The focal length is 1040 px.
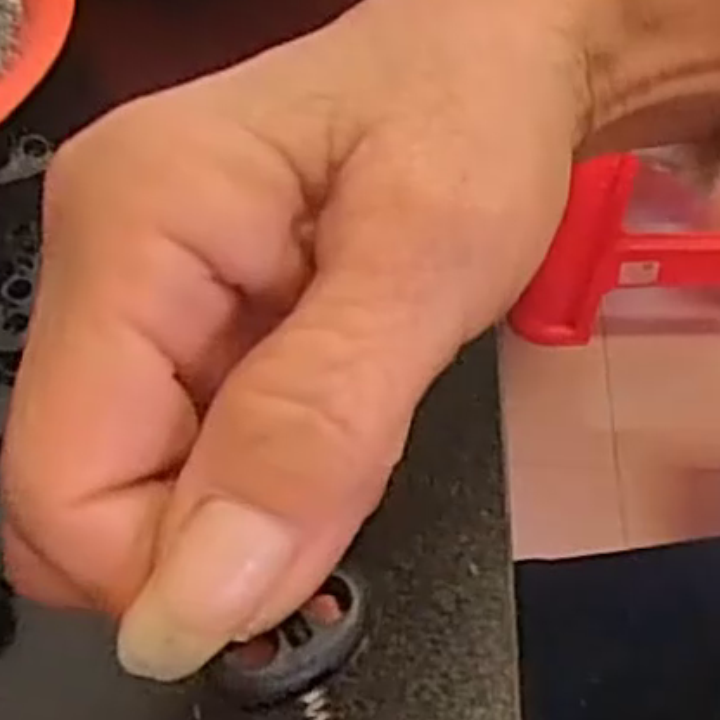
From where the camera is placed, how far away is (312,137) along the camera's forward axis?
0.450ft

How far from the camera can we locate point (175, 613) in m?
0.13

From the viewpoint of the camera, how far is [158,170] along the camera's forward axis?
0.13m

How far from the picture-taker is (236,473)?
5.03 inches

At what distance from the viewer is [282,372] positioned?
12.7 centimetres

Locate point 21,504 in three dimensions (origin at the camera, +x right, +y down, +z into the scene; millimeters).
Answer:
(-41, 17, 136)

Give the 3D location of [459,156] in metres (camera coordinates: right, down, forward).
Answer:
(0.013, -0.027, 0.134)

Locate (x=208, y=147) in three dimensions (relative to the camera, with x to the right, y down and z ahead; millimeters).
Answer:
(-19, -28, 134)

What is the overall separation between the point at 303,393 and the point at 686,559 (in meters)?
0.36

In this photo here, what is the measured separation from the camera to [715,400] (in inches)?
44.07

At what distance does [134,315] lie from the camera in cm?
13.3

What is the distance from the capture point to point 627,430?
1117mm

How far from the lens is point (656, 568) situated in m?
0.45
